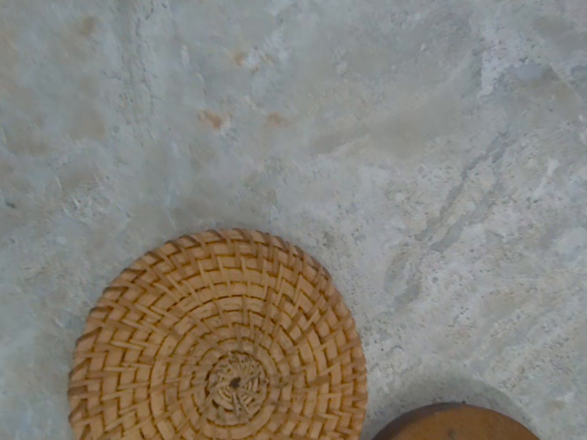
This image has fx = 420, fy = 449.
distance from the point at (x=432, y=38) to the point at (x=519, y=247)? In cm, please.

9.8 cm.

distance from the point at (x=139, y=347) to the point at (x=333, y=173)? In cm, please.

9.7 cm.

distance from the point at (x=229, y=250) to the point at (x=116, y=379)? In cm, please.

5.6 cm.

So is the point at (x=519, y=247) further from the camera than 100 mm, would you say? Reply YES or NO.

YES.

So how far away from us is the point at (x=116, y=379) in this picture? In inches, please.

5.3 in.

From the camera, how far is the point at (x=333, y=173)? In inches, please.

7.0 in.

